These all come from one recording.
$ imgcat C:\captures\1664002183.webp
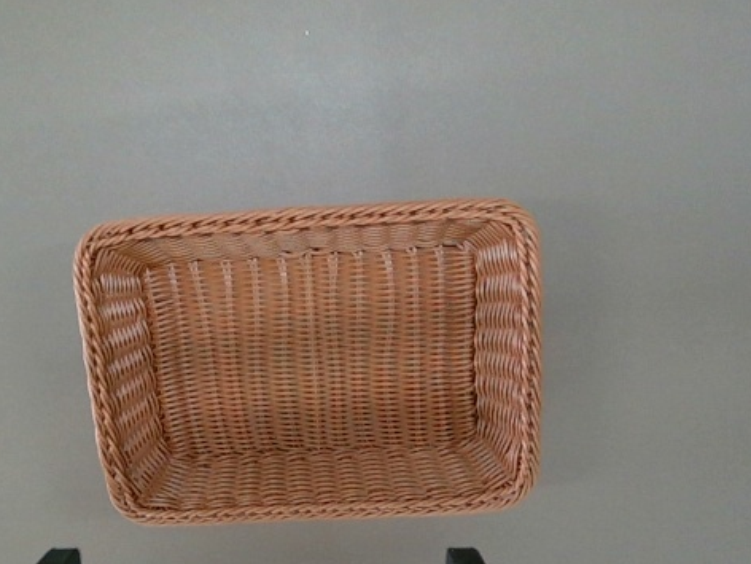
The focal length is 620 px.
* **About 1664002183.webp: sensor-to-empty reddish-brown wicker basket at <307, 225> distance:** 44.2 centimeters.
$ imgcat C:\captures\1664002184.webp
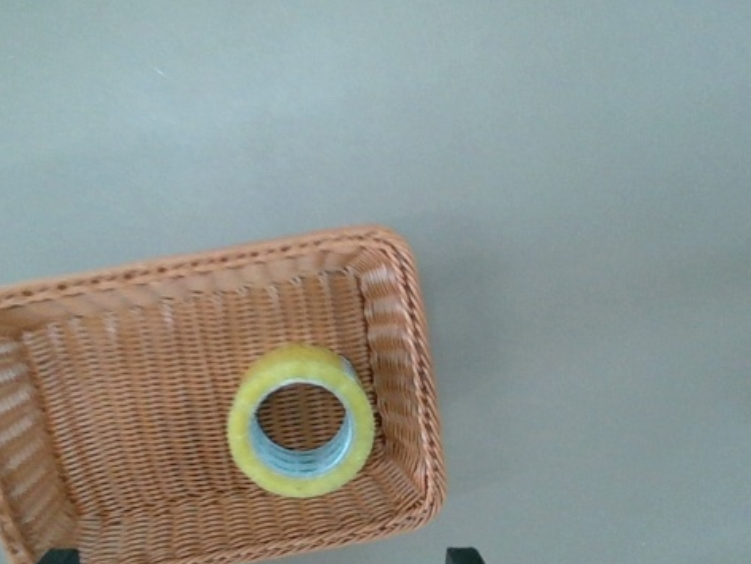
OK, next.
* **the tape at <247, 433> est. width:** 11.2 centimeters.
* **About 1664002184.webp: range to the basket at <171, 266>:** 42.5 centimeters.
